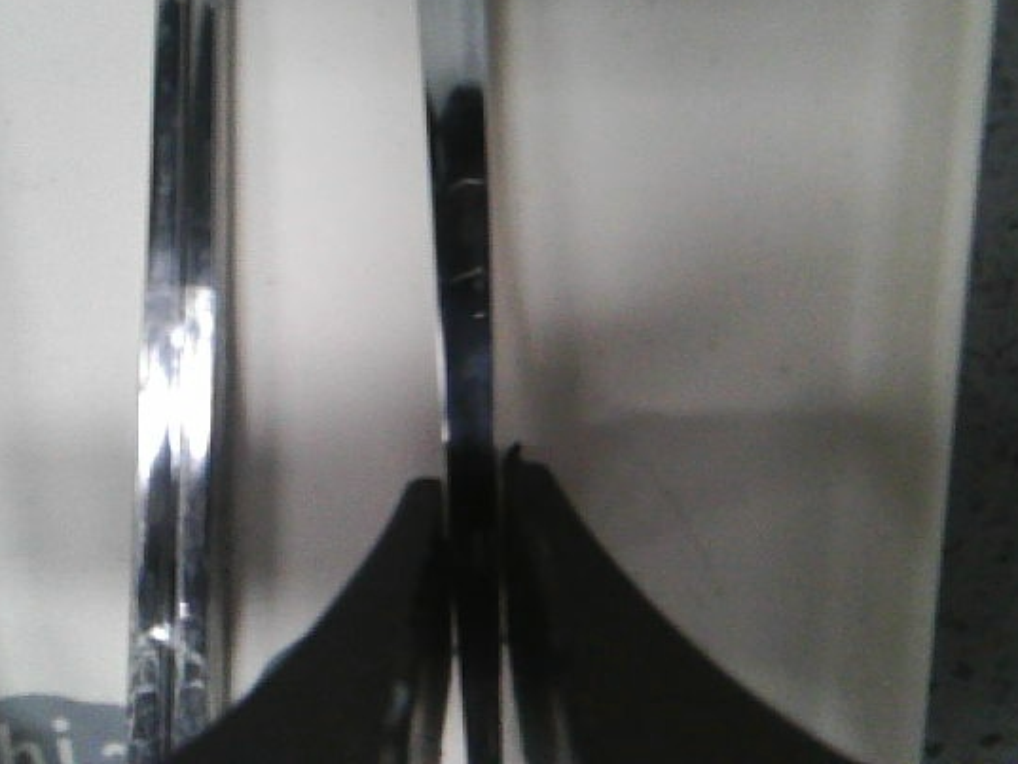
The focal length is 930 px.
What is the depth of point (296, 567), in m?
0.129
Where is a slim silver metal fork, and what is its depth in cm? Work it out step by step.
Location: (175, 692)
Endpoints: (145, 308), (225, 309)
Apparent size = √((225 − 145)² + (309 − 308)²) = 80 px
Real size ≈ 1.1 cm
Depth = focal length × real size ÷ apparent size = 930 × 1.1 ÷ 80 = 12.8 cm
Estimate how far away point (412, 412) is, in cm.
12.6
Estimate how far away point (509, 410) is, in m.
0.125
